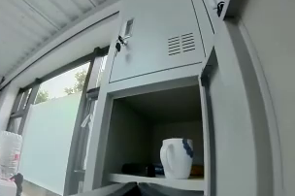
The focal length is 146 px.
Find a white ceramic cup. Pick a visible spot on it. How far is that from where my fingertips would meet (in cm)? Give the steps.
Where the fingertips would meet: at (130, 175), depth ≈ 10.7 cm
White ceramic cup: at (176, 157), depth ≈ 31.4 cm
Forward = object depth − fingertip depth = 31.4 − 10.7 = 20.7 cm
Right of the fingertips ≈ 8.8 cm
Down from the fingertips ≈ 6.1 cm
Total distance = √(forward² + right² + down²) = √(20.7² + 8.8² + 6.1²) = 23.3 cm
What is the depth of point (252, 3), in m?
0.110
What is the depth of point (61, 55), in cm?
207.6
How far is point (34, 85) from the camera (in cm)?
265.3
